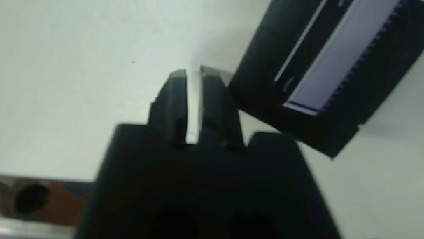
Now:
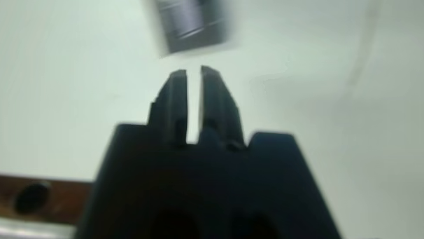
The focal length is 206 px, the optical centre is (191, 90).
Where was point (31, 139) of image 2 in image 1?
[35, 142]
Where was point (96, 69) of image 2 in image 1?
[160, 69]
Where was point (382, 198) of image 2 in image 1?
out of view
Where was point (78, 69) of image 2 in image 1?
[126, 60]
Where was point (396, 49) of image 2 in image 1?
out of view
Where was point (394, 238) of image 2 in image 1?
out of view
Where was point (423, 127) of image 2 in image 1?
out of view
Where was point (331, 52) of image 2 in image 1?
out of view
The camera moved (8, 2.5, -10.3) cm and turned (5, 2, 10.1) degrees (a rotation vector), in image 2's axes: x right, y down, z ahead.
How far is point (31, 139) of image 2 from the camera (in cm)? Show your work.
Same point in image 1: (35, 142)
Lens distortion: small
Without the rotation = (35, 142) rotated by (-5, -2, -10.1) degrees = (32, 192)
Disparity in y = 192 - 139 = 53 px
Pixels from centre = 192 - 90 = 102 px
Depth = (focal length * move down - pixels from centre * move ahead) / disparity = (206 * 2.5 - 102 * (-10.3)) / 53 = (515 - (-1050.6)) / 53 = 1565.6 / 53 = 29.5 cm
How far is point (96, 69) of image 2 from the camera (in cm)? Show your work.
Same point in image 1: (160, 69)
Lens distortion: small
Without the rotation = (160, 69) rotated by (-5, -2, -10.1) degrees = (151, 93)
Disparity in x = 151 - 96 = 55 px
Pixels from centre = 151 - 191 = -40 px
Depth = (focal length * move right - pixels from centre * move ahead) / disparity = (206 * 8 - (-40) * (-10.3)) / 55 = (1648 - 412) / 55 = 1236 / 55 = 22.5 cm
